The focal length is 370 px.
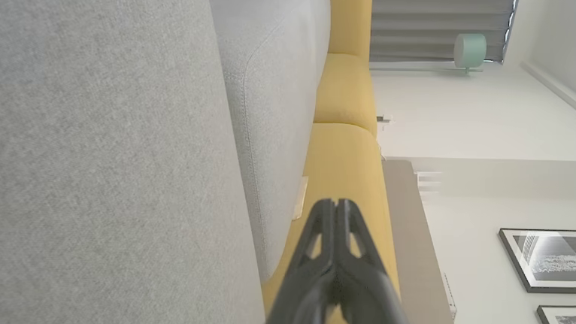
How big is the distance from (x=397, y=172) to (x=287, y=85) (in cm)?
128.7

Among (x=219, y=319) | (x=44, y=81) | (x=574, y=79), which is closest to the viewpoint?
(x=44, y=81)

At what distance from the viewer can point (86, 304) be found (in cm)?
18.7

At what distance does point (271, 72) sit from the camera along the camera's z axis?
2.467 feet

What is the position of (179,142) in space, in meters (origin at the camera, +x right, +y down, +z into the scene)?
(-0.078, -0.014, 0.280)

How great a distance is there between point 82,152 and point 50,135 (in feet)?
0.064

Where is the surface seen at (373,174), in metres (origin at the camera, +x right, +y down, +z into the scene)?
(0.339, 0.047, 1.435)

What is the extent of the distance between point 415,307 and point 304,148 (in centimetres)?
66.9

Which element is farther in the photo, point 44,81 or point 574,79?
point 574,79

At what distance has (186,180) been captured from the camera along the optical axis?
0.291 metres

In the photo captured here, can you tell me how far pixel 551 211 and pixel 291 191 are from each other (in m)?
1.880

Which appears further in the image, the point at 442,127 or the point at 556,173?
the point at 442,127

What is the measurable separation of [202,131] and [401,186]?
5.528 feet

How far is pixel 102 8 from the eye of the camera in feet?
0.656

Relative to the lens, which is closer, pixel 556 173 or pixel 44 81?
pixel 44 81

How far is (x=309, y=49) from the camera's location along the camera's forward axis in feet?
4.293

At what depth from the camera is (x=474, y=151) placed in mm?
2098

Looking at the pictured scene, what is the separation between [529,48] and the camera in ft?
11.386

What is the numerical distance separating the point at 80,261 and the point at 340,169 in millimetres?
1282

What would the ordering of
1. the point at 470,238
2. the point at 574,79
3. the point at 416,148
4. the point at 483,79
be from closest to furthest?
the point at 470,238 < the point at 416,148 < the point at 574,79 < the point at 483,79

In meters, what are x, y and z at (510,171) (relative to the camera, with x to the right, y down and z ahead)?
(1.311, 0.050, 2.029)

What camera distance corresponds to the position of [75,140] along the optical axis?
0.181 m

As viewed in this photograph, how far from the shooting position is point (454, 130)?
236.0 centimetres
